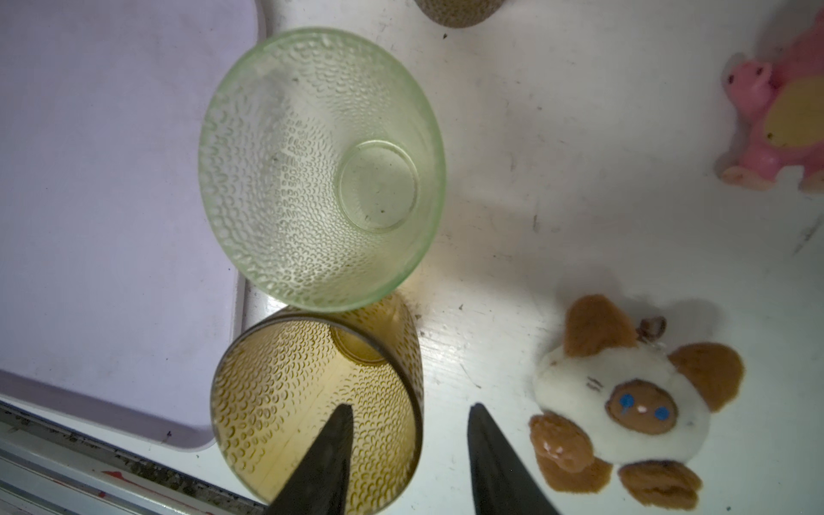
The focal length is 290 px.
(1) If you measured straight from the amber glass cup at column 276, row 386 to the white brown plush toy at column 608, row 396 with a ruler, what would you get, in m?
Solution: 0.15 m
